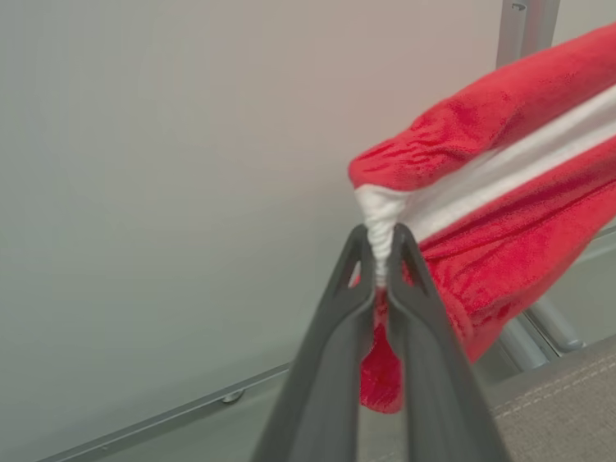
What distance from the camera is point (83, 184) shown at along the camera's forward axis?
0.300 metres

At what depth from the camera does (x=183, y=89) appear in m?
0.278

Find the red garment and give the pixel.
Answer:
[540,203]

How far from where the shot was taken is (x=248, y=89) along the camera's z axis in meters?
0.293

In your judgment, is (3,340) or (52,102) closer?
(52,102)

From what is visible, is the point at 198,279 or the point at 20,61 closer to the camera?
the point at 20,61

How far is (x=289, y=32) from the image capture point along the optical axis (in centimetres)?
27.5

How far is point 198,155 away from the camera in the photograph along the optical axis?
1.031 feet

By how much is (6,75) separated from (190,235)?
6.60 inches

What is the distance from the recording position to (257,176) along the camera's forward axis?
0.346 meters

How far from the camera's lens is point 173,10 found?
0.803 ft

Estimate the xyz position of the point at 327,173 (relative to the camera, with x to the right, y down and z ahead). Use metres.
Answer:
(0.019, -0.053, 0.368)

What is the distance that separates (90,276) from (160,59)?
7.59 inches

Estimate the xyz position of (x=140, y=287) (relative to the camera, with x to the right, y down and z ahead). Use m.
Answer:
(-0.147, 0.050, 0.383)

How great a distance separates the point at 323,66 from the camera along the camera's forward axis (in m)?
0.299

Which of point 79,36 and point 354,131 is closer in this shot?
point 79,36

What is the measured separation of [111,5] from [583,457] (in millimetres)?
320
